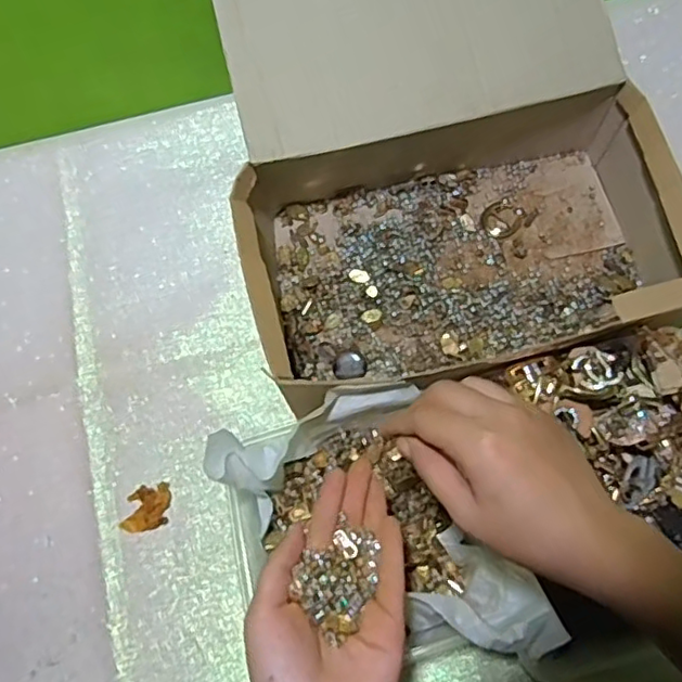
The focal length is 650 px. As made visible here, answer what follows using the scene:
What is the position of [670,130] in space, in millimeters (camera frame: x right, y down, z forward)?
(318, -203, 594)

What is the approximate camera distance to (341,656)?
1.168 ft

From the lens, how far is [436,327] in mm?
554

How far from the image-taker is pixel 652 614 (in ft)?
0.979

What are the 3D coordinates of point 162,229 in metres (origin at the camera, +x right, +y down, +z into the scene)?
(-0.169, -0.108, 0.616)

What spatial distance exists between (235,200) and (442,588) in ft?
1.052

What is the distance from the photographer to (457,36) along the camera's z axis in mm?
512

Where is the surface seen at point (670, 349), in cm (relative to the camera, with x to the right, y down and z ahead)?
(24.2, 0.5, 47.0)

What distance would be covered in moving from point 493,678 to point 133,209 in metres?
0.495

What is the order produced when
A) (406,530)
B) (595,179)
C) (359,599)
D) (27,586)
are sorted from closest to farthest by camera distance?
(359,599) → (406,530) → (27,586) → (595,179)

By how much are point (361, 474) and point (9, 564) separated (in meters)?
0.310

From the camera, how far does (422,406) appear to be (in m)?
0.354

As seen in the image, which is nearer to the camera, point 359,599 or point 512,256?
point 359,599

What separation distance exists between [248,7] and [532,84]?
24.2 cm

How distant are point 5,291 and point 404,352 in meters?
0.369

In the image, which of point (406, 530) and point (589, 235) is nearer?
point (406, 530)

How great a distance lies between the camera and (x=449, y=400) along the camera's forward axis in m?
0.346

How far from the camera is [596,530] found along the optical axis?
0.305m

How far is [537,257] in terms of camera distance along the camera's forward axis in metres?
0.570

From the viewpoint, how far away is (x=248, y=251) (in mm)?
486

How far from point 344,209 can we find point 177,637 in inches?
14.57

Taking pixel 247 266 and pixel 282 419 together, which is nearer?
pixel 247 266

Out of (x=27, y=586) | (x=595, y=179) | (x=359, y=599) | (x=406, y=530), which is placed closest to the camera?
(x=359, y=599)
